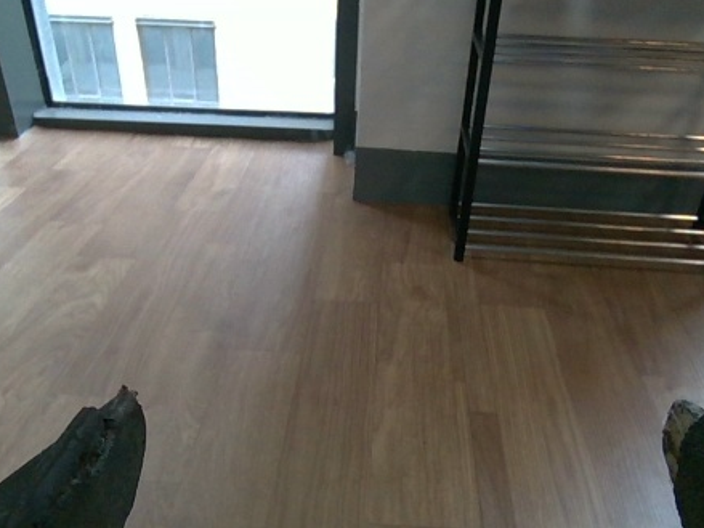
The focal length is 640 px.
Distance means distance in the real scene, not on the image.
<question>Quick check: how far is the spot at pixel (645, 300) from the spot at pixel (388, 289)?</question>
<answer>406 millimeters.</answer>
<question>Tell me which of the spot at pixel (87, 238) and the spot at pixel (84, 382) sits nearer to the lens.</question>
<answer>The spot at pixel (84, 382).</answer>
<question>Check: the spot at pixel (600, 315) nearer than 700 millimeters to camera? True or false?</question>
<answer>False.</answer>
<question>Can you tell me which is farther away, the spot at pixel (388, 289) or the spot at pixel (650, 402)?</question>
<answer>The spot at pixel (388, 289).</answer>
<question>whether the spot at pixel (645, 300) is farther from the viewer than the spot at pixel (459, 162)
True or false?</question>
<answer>False.</answer>
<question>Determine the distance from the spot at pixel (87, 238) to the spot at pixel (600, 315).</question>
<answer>899 millimeters.</answer>
